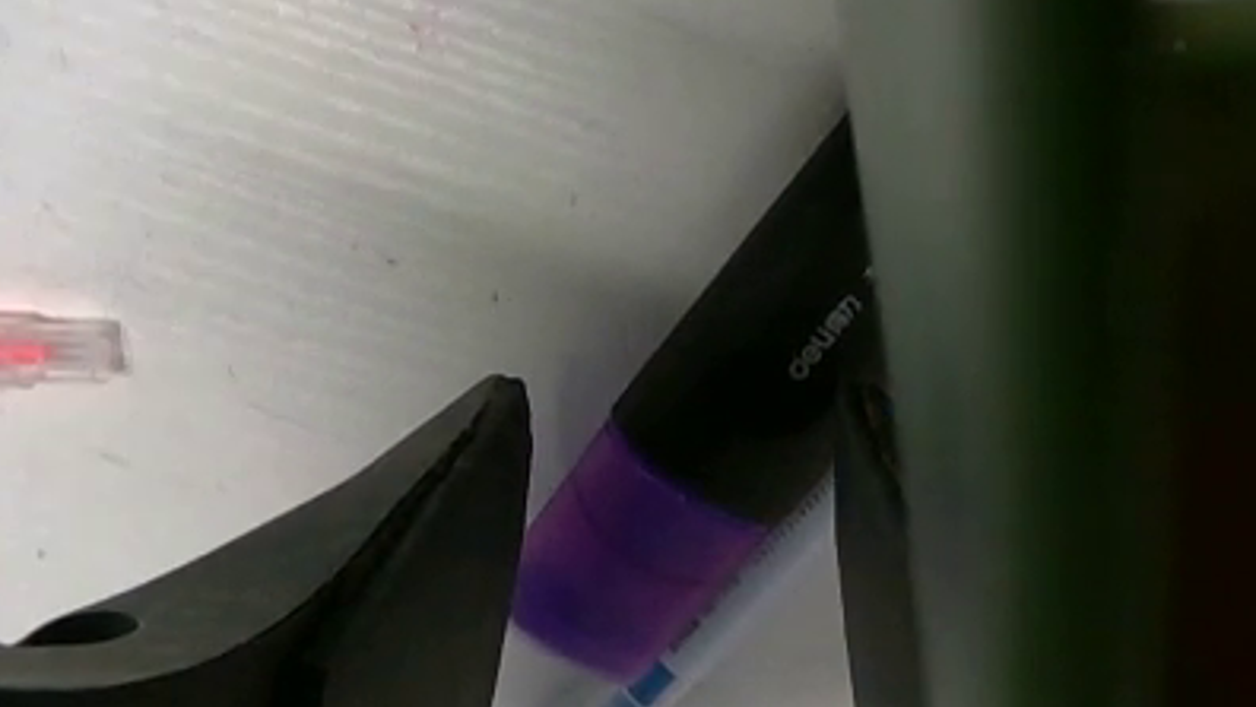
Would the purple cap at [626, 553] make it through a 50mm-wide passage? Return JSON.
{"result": true}
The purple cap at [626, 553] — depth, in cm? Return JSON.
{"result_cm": 16.3}
